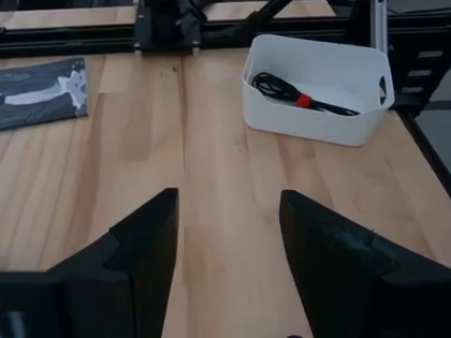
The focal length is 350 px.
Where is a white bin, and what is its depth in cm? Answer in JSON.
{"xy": [335, 71], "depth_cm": 54.9}
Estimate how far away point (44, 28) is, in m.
0.689
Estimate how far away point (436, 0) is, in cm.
251.7
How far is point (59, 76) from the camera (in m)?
0.602
